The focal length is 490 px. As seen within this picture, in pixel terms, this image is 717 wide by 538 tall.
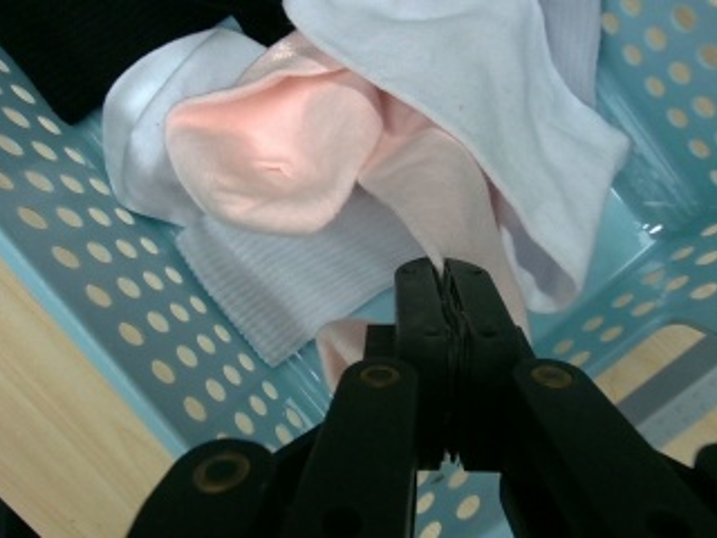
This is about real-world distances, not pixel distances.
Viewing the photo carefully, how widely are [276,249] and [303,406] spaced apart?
69mm

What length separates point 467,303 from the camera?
8.9 centimetres

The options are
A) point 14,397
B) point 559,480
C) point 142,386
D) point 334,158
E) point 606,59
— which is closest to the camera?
point 559,480

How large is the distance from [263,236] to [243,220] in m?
0.030

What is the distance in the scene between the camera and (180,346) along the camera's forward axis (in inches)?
6.75

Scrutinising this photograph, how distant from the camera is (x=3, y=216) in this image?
0.471 feet

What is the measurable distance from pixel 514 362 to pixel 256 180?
4.92 inches

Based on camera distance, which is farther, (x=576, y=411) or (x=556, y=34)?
(x=556, y=34)

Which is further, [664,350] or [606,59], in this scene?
[606,59]

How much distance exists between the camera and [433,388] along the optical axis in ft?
0.265

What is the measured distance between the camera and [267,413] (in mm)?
186

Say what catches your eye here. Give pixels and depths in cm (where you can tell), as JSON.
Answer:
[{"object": "ribbed white cloth", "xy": [267, 279], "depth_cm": 20.7}, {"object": "basket", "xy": [706, 169], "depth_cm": 18.2}, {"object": "white sock", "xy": [471, 77], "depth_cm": 16.2}, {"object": "soft pink sock", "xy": [415, 191]}]

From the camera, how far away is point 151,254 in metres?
0.197

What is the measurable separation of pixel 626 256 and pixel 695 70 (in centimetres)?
7.9

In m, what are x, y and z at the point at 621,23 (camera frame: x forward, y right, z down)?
(0.172, 0.098, -0.091)

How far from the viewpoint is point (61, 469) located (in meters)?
0.235

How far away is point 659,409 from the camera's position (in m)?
0.130

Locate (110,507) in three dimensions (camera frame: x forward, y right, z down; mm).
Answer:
(235, -115, 111)
